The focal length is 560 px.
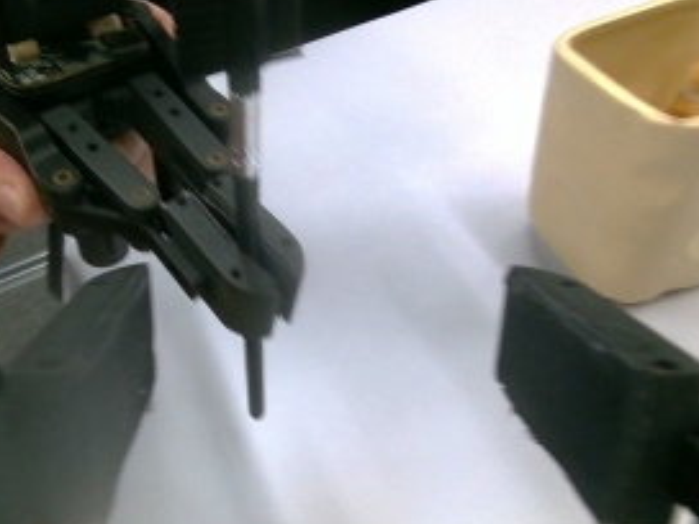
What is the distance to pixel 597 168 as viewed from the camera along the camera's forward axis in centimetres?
24.6

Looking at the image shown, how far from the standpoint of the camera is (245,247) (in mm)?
145

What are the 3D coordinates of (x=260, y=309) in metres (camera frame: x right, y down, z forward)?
(-0.023, 0.012, 0.139)

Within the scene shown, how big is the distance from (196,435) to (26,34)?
18.9 cm

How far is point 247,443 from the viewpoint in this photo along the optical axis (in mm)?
260

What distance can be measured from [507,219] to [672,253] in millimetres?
95

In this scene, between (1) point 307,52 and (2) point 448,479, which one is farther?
(1) point 307,52

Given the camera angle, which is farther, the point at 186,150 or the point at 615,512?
the point at 186,150

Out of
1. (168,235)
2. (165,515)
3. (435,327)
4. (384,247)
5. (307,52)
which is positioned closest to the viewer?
(168,235)

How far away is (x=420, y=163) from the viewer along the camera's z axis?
0.379 m

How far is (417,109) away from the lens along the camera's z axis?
16.51 inches

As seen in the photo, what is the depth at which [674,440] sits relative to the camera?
0.235 feet

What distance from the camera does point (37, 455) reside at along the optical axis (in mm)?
57

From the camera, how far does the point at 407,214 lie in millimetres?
349

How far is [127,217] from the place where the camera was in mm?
147

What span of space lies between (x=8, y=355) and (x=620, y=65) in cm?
123.1

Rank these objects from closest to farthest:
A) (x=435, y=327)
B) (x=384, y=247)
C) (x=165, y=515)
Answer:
(x=165, y=515) → (x=435, y=327) → (x=384, y=247)

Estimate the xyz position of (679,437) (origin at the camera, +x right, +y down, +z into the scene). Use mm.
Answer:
(39, 21, 72)

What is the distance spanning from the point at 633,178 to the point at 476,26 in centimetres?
30.3

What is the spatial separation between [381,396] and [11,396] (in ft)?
0.724

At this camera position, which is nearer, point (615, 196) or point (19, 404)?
point (19, 404)

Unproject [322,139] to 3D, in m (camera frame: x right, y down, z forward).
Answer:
(-0.021, -0.089, 0.409)

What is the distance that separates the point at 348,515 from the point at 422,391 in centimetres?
6.7
